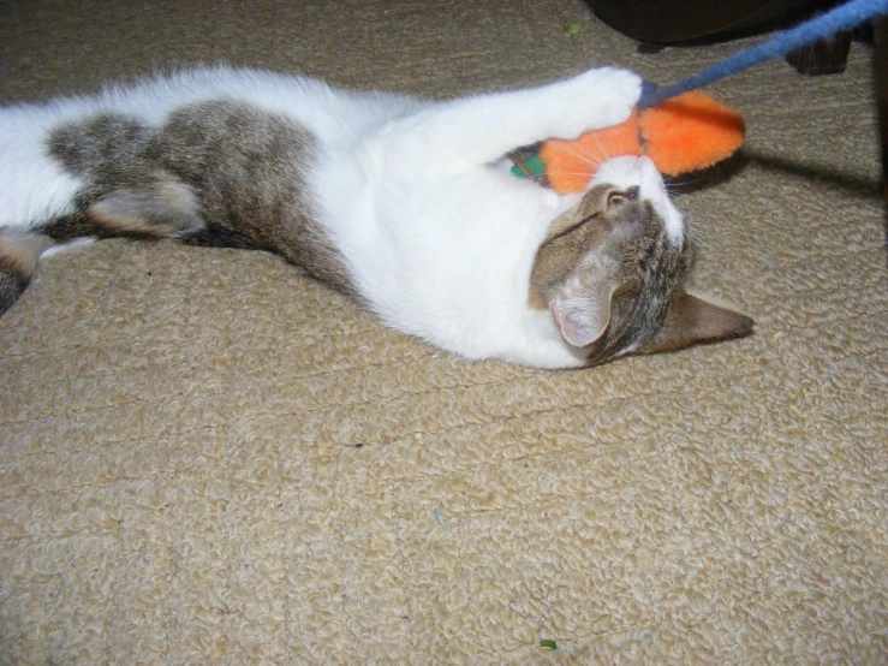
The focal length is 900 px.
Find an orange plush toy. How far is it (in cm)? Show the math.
Position in the image: (649, 136)
Endpoints: (514, 170), (740, 122)
Size in pixels = √((740 - 514)² + (170 - 122)²) = 231 px
True size ≈ 12.5 cm
Depth = focal length × true size / size in pixels = 900 × 12.5 / 231 = 48.7 cm
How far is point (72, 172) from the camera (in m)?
0.520
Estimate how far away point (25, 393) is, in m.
0.528
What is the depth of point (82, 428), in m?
0.518
